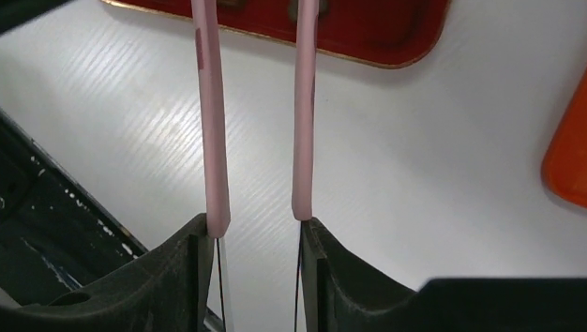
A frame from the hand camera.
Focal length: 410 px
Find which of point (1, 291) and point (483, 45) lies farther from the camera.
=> Point (1, 291).
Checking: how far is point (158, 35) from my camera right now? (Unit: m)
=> 0.288 metres.
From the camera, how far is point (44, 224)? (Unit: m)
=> 0.327 metres.
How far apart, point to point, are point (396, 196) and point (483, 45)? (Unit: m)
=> 0.115 metres.
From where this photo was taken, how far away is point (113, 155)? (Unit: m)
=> 0.312 metres.
